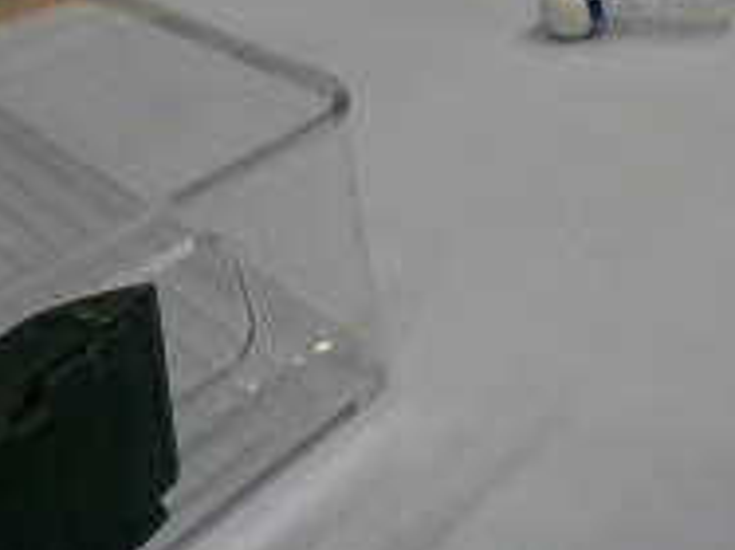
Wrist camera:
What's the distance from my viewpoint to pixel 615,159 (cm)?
approx. 27.9 cm

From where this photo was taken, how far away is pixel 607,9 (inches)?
approx. 13.4 in

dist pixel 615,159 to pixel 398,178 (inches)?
approx. 2.9 in

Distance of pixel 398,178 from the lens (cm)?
approx. 28.5 cm

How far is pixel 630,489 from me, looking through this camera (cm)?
approx. 18.0 cm

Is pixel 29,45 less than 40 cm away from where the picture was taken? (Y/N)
Y

